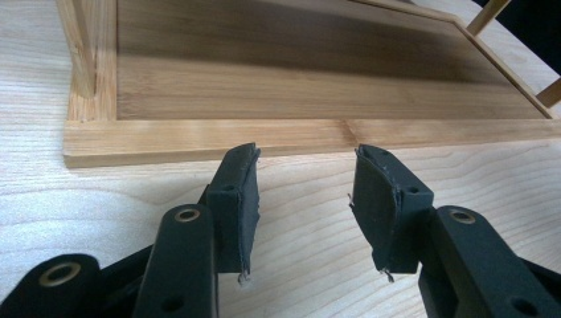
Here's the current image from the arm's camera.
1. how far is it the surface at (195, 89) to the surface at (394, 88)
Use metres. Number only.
0.170
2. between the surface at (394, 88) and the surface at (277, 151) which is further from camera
surface at (394, 88)
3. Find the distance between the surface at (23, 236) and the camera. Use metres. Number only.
0.105
